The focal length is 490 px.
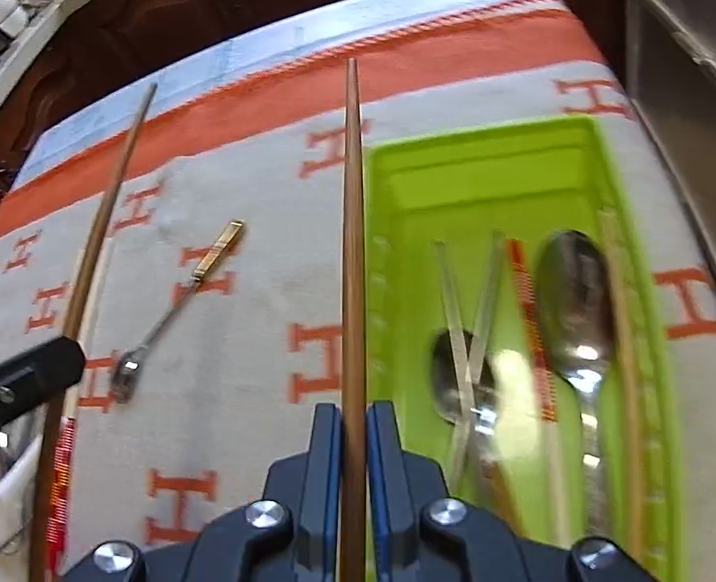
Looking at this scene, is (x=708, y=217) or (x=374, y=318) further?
(x=708, y=217)

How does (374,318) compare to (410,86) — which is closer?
(374,318)

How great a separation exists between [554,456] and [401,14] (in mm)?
388

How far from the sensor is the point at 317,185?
30.6 cm

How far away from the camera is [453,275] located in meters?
0.239

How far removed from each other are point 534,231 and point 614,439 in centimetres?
11.1

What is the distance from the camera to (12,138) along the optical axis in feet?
2.095

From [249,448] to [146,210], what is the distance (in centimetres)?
22.5

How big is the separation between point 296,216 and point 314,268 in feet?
0.146

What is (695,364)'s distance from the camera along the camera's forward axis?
17.7 centimetres

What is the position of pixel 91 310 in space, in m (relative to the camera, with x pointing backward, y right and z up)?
(-0.324, -0.197, -0.014)

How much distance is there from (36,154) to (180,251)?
0.423 meters

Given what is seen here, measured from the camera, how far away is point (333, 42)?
0.404 metres

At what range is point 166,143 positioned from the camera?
0.403 metres

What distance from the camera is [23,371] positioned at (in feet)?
0.417

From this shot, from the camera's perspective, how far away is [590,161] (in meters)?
0.219

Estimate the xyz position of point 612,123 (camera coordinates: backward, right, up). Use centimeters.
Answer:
(-25.4, 15.3, 10.0)

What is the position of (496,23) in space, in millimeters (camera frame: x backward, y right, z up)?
(-339, 111, 213)

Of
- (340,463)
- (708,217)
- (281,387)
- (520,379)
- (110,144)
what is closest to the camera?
(340,463)

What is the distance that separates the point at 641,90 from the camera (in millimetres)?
858

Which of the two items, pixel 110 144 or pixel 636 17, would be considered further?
pixel 636 17

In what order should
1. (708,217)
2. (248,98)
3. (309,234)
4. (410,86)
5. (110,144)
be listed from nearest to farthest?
(309,234) → (410,86) → (248,98) → (110,144) → (708,217)

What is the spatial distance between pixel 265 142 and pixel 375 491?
0.310 meters
